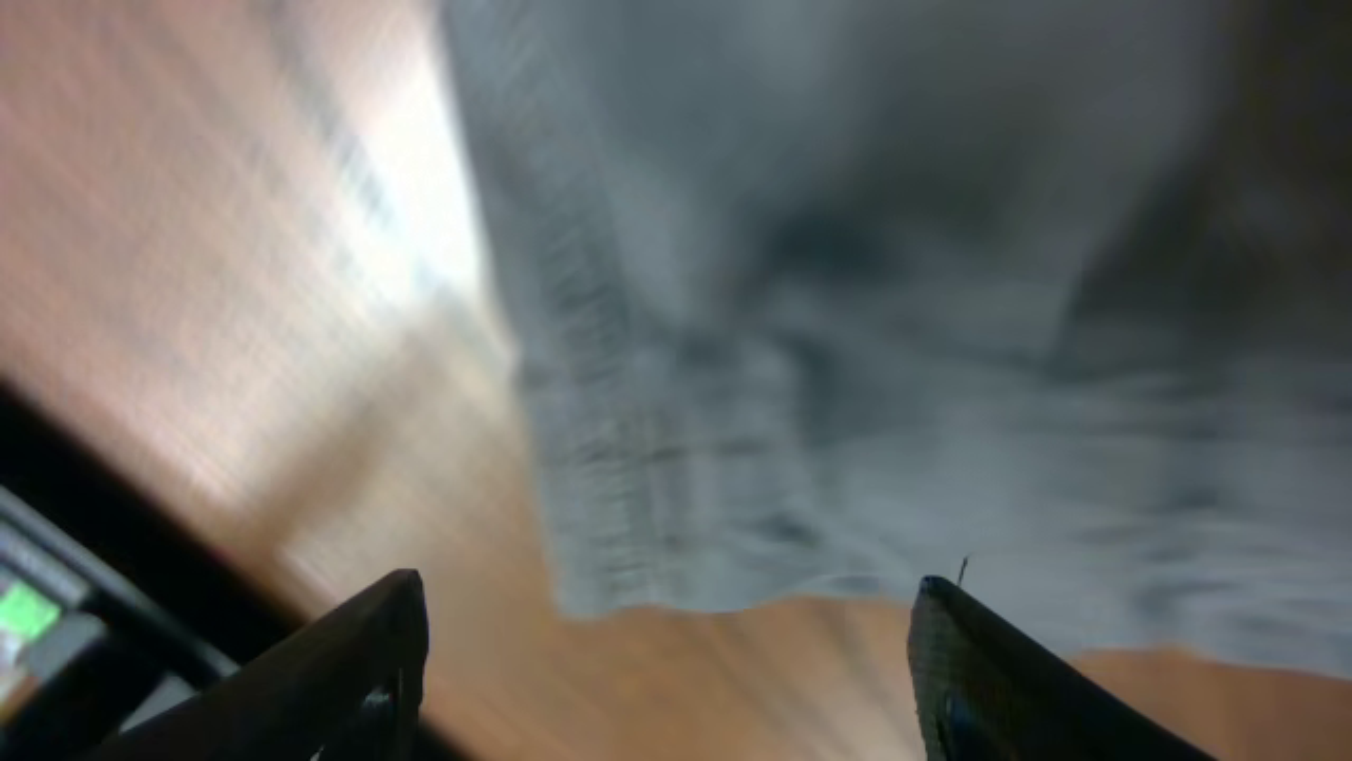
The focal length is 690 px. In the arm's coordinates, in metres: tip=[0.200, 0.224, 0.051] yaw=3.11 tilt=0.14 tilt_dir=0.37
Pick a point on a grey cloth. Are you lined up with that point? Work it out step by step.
Grey cloth: at (917, 239)
Where the gripper would land: (708, 398)
Offset right in the image ≈ 0.039 m
Offset up in the image ≈ 0.038 m
Image right, in the arm's axes = (cos(yaw), sin(yaw)) = (cos(3.11), sin(3.11)) = (-1.000, 0.032)
Image up, in the arm's axes = (-sin(yaw), cos(yaw)) = (-0.032, -1.000)
Move = offset right * image right + offset up * image up = 0.039 * (-1.000, 0.032) + 0.038 * (-0.032, -1.000) = (-0.040, -0.037) m
New position = tip + move = (0.200, 0.224) + (-0.040, -0.037) = (0.160, 0.187) m
Length of the move = sqrt((-0.040)^2 + (-0.037)^2) = 0.054 m
Lined up (within 0.02 m)? 0.054 >= 0.02, so no
